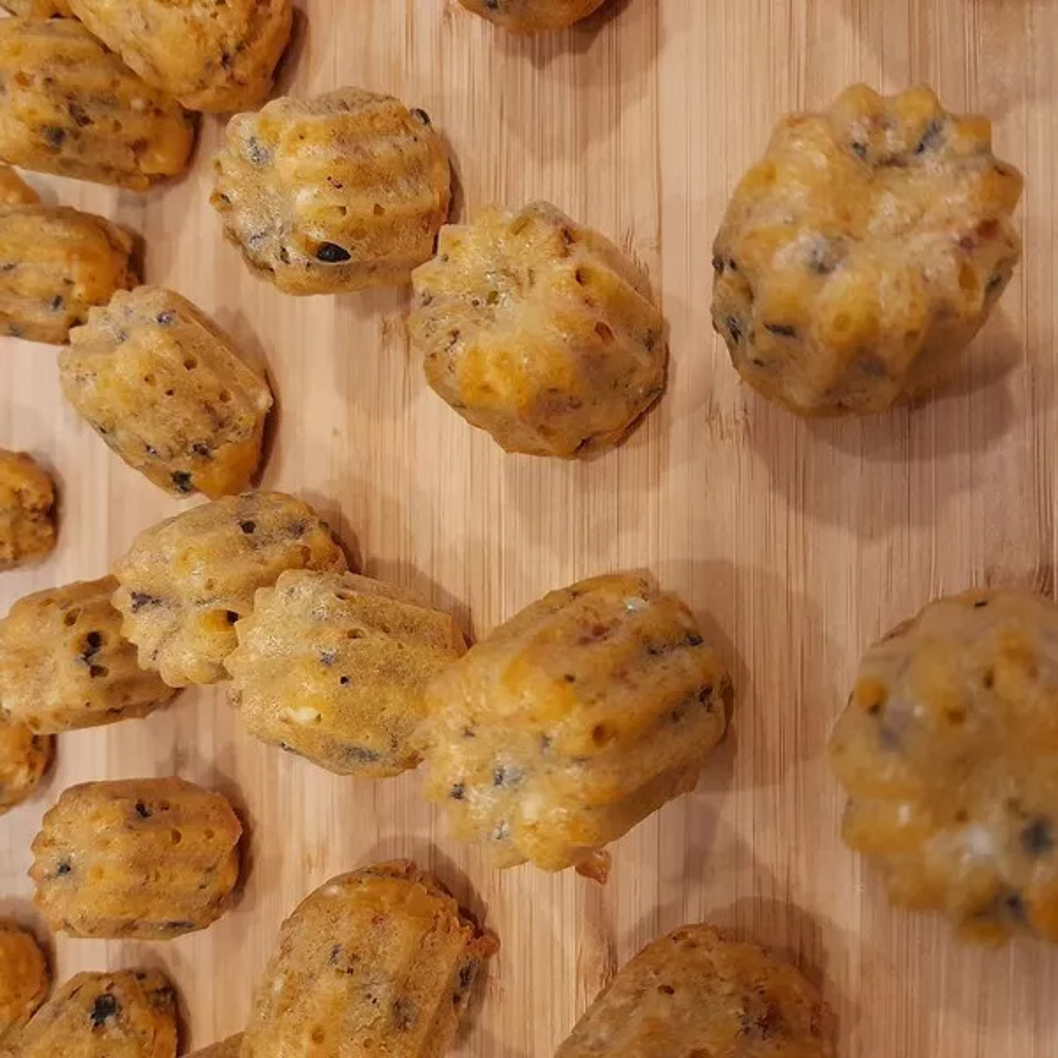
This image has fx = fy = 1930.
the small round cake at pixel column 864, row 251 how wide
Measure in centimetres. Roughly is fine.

4cm

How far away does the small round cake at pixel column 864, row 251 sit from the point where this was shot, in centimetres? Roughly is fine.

22cm

